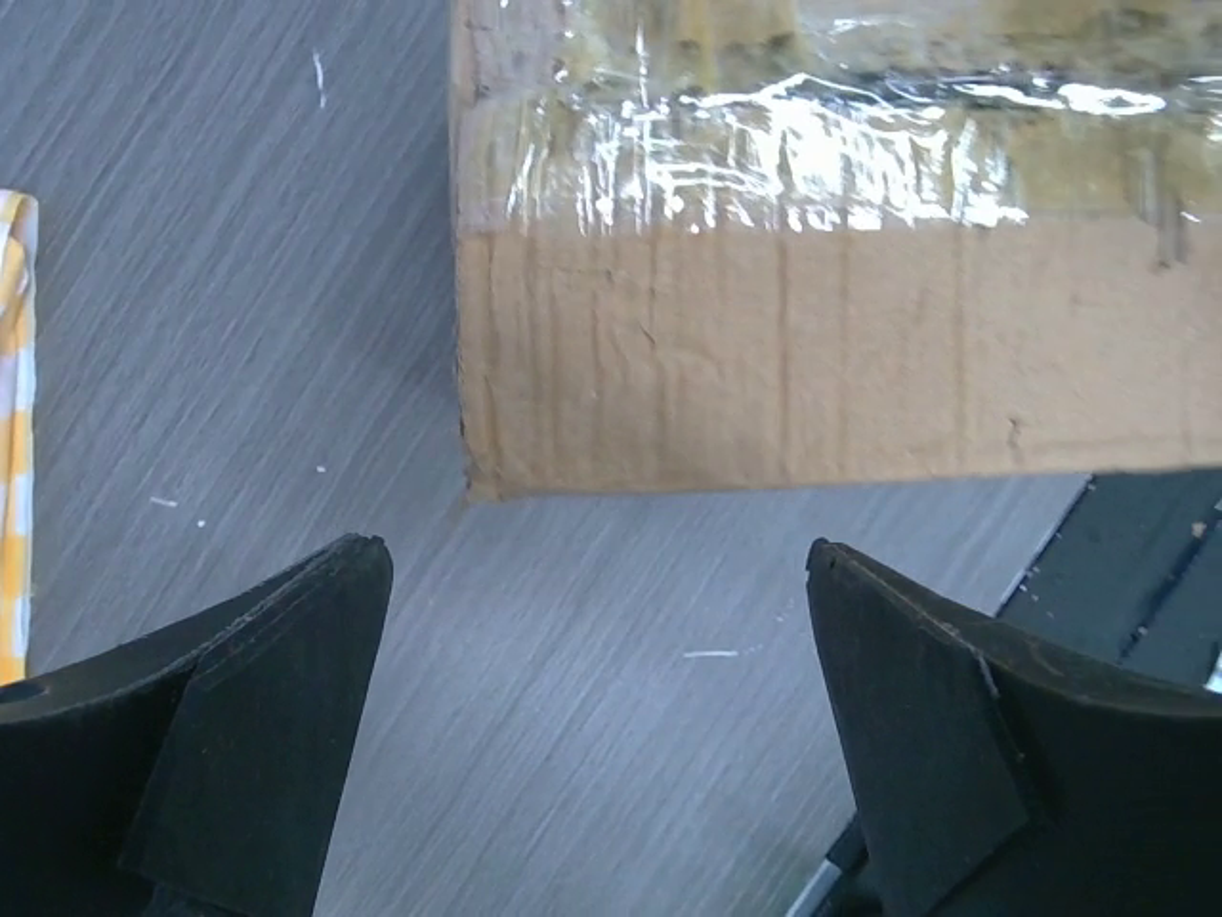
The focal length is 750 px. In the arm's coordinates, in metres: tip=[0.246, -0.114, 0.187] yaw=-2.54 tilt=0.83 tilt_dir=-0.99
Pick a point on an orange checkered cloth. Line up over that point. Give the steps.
Orange checkered cloth: pixel (20, 211)
Going straight down, the gripper lands at: (589, 483)
Error right in the image ≈ -0.225 m
Error up in the image ≈ 0.110 m
Image right, in the arm's axes = (cos(yaw), sin(yaw)) = (cos(-2.54), sin(-2.54)) = (-0.824, -0.566)
Image up, in the arm's axes = (-sin(yaw), cos(yaw)) = (0.566, -0.824)
Move = error right × image right + error up × image up = -0.225 × (-0.824, -0.566) + 0.110 × (0.566, -0.824) = (0.248, 0.037) m
New position = tip + move = (0.246, -0.114) + (0.248, 0.037) = (0.494, -0.077) m
Distance to move = √(0.248² + 0.037²) = 0.251 m
Already lined up (within 0.02 m)? 0.251 ≥ 0.02, so no
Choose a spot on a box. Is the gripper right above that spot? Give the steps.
Box: pixel (799, 243)
Going straight down, the gripper lands at: (589, 483)
Error right in the image ≈ 0.041 m
Error up in the image ≈ 0.062 m
Image right, in the arm's axes = (cos(yaw), sin(yaw)) = (cos(-2.54), sin(-2.54)) = (-0.824, -0.566)
Image up, in the arm's axes = (-sin(yaw), cos(yaw)) = (0.566, -0.824)
Move = error right × image right + error up × image up = 0.041 × (-0.824, -0.566) + 0.062 × (0.566, -0.824) = (0.001, -0.074) m
New position = tip + move = (0.246, -0.114) + (0.001, -0.074) = (0.247, -0.188) m
Distance to move = √(0.001² + (-0.074)²) = 0.074 m
Lined up (within 0.02 m)? 0.074 ≥ 0.02, so no
